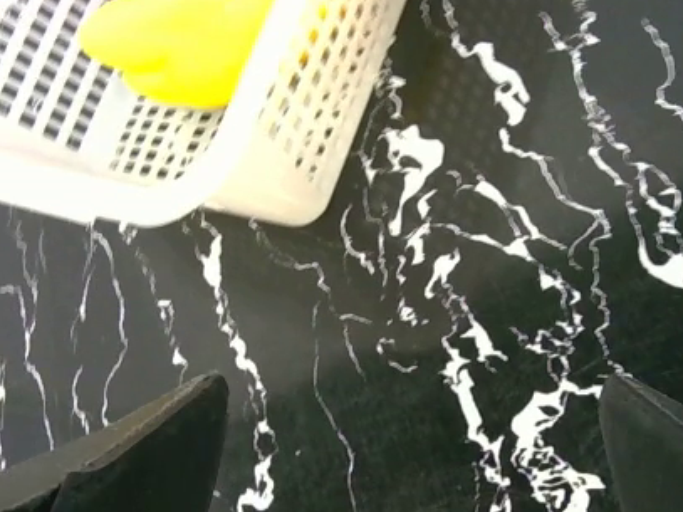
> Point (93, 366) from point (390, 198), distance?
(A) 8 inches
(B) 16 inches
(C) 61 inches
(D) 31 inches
(A) 8 inches
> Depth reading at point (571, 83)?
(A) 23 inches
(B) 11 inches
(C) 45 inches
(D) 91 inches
(B) 11 inches
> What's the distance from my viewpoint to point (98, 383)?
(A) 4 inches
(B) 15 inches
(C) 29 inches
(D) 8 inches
(B) 15 inches
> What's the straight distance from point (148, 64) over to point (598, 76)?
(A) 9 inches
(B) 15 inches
(A) 9 inches
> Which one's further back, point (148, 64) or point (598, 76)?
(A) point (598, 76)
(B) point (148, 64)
(B) point (148, 64)
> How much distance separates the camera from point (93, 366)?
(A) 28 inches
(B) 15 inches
(B) 15 inches
